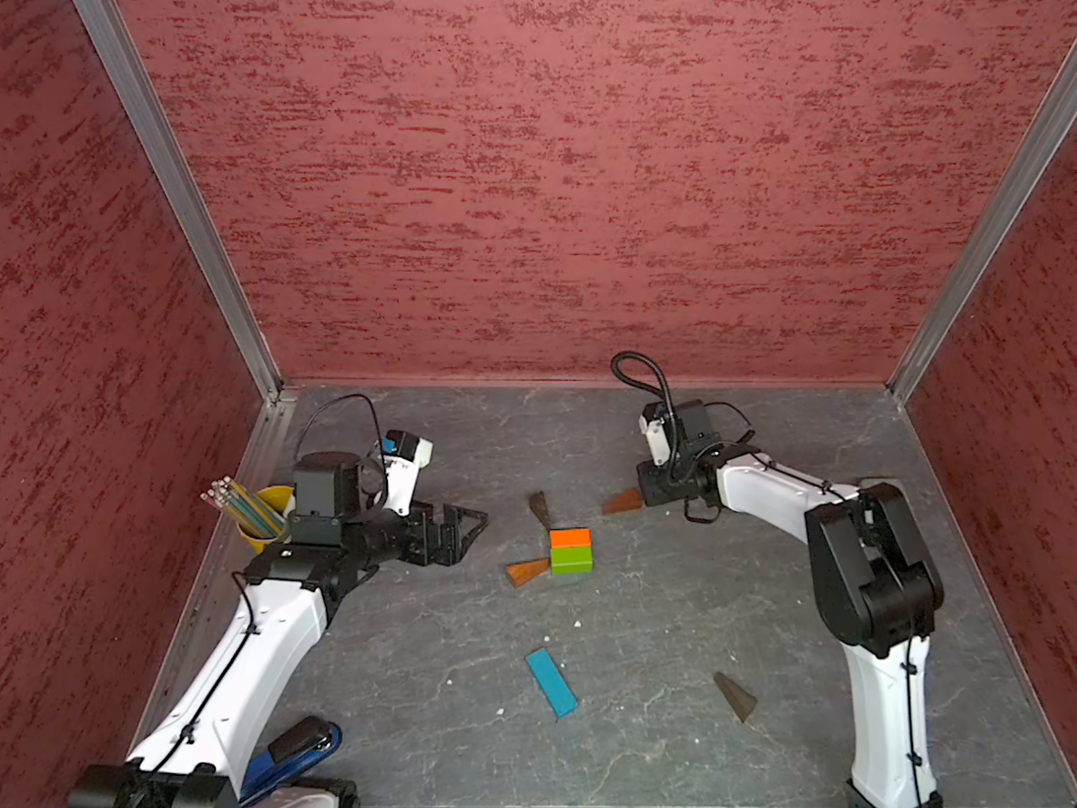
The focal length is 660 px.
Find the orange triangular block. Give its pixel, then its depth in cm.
(520, 574), 96.0 cm
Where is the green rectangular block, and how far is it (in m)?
(563, 560), 0.968 m
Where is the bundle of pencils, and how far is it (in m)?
(250, 508), 0.891 m
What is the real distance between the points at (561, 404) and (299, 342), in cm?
48.6
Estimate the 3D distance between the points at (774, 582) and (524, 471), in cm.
43.3
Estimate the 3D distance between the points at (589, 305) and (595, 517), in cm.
35.8
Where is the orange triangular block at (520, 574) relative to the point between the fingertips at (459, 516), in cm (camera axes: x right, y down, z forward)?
6.9, 9.8, 13.5
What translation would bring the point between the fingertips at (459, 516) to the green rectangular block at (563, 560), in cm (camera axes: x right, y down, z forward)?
13.1, 7.9, 14.3
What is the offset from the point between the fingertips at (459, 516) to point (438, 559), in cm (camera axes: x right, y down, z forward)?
-1.0, 3.9, -8.7
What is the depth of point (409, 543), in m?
0.734
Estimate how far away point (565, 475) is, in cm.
110.9
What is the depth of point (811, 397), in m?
1.231
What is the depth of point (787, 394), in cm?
122.9
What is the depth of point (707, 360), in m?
1.224
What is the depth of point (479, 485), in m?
1.092
